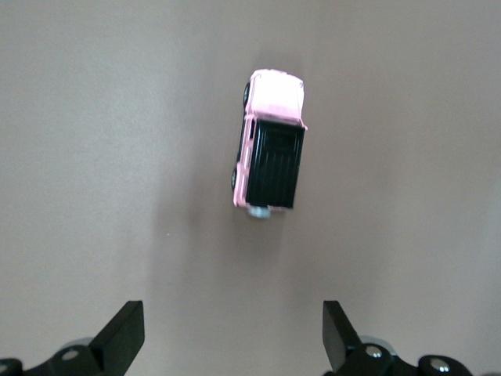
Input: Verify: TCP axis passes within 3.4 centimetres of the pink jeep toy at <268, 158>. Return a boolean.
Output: False
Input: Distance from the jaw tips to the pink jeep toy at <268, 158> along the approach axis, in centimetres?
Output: 9
